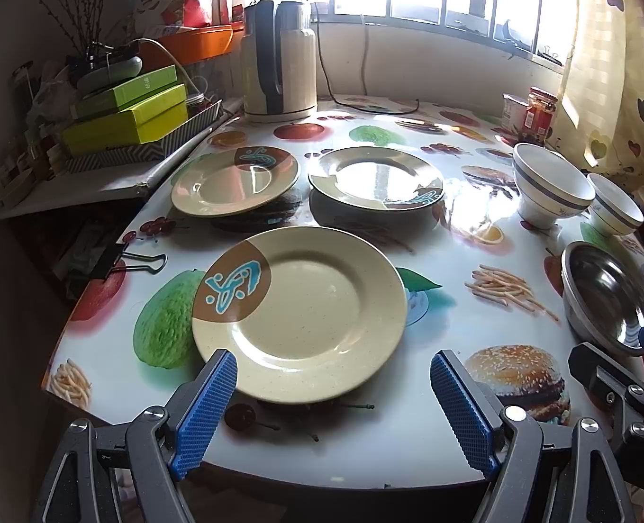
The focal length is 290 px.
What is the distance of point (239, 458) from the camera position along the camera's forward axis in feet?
0.43

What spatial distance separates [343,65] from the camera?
62.5 cm

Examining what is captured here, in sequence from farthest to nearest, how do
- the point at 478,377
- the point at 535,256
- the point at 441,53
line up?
the point at 441,53 > the point at 535,256 > the point at 478,377

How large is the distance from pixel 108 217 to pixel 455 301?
2.816 feet

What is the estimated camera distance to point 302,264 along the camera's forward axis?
229mm

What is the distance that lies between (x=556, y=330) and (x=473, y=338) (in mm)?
85

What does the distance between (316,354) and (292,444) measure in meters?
0.06

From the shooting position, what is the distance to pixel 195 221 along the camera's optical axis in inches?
11.03

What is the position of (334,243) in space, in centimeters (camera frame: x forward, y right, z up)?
(23.4, 1.0, 1.4)

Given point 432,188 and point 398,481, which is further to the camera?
point 432,188

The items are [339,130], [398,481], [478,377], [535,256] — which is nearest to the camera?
[398,481]

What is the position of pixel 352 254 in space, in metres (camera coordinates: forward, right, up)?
(0.226, 0.024, 0.005)

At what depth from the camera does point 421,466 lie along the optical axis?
12.4 centimetres

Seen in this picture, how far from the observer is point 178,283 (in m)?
0.22

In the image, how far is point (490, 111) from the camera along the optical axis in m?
0.63

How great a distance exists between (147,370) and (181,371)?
0.094 ft

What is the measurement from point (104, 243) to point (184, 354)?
0.62 meters

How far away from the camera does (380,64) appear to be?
61.1 centimetres

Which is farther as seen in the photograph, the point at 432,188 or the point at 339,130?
the point at 339,130

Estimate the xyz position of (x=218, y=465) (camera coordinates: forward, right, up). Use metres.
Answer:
(0.126, -0.060, -0.113)

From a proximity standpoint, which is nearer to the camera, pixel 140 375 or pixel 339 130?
pixel 140 375

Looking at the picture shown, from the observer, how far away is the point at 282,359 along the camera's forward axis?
17.3 cm

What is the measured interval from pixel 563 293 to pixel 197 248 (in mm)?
339
